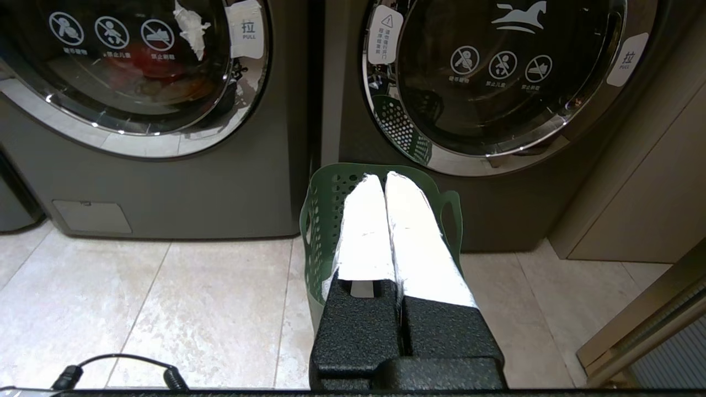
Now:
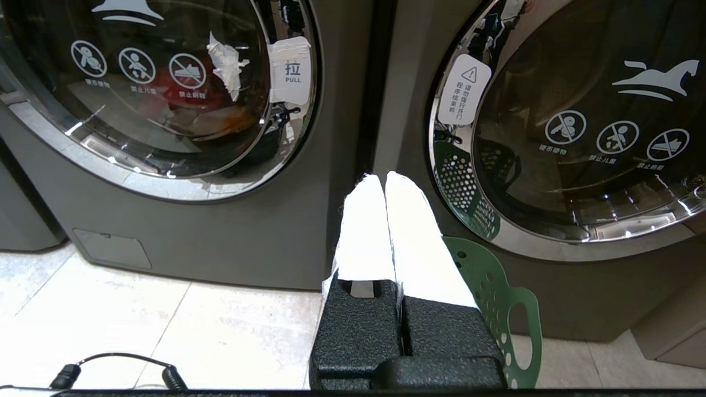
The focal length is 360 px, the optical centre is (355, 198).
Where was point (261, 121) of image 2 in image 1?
[224, 76]
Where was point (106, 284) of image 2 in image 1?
[88, 253]
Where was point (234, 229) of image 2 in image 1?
[208, 182]
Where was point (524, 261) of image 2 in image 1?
[452, 180]
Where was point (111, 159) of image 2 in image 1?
[92, 123]
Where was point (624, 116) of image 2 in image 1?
[504, 47]
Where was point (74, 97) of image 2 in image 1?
[50, 69]
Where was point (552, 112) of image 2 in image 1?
[453, 48]
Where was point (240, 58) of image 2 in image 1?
[203, 22]
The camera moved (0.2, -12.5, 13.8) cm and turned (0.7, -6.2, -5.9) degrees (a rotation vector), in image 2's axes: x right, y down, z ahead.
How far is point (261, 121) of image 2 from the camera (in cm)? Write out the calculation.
In image 1: (224, 76)
Lens distortion: small
Corrected for the turn = (224, 76) rotated by (-0.7, 6.2, 5.9) degrees = (279, 74)
Parallax in y = 74 - 121 = -47 px
Pixels from centre = 74 - 198 = -124 px
Depth = (focal length * move down - pixels from centre * move ahead) / parallax = (360 * (-12.5) - (-124) * 13.8) / (-47) = (-4500 - (-1711.2)) / (-47) = -2788.8 / (-47) = 59.3 cm
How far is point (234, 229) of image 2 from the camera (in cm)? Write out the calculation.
In image 1: (208, 182)
Lens distortion: small
Corrected for the turn = (208, 182) rotated by (-0.7, 6.2, 5.9) degrees = (254, 174)
Parallax in y = 174 - 229 = -55 px
Pixels from centre = 174 - 198 = -24 px
Depth = (focal length * move down - pixels from centre * move ahead) / parallax = (360 * (-12.5) - (-24) * 13.8) / (-55) = (-4500 - (-331.2)) / (-55) = -4168.8 / (-55) = 75.8 cm
